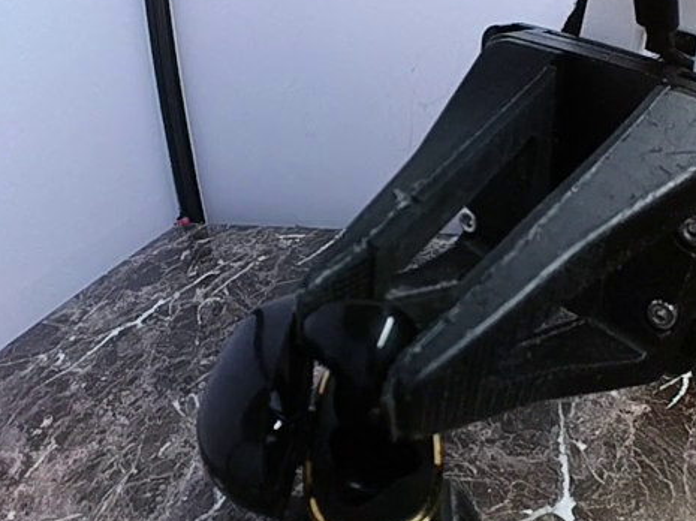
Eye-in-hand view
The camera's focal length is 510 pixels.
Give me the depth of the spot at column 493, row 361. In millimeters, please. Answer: approximately 73 mm
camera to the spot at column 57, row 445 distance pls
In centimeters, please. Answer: approximately 36.7 cm
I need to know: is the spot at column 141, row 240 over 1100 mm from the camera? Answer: no
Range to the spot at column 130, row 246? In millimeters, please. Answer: approximately 762 mm
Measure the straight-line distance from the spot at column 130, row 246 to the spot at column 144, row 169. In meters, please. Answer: approximately 0.125 m
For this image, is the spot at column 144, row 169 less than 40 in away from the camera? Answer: yes
